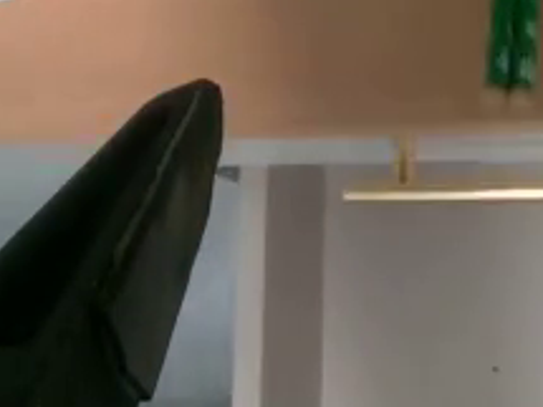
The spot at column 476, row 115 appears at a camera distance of 0.259 m.
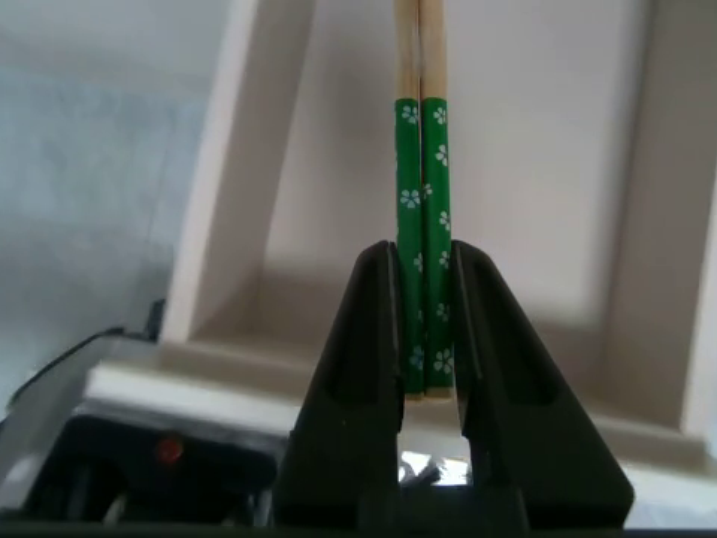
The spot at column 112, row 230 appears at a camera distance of 0.882 m.
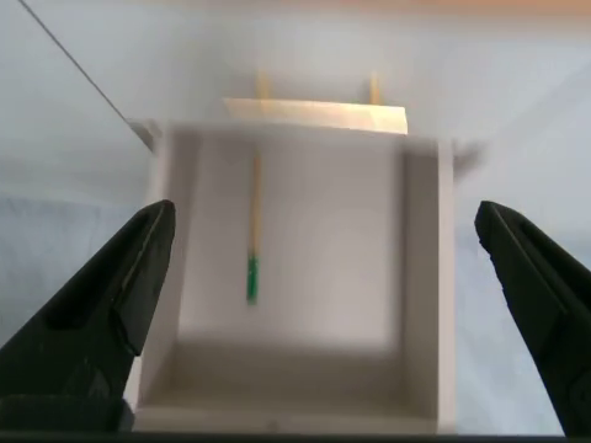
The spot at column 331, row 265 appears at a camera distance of 0.599 m.
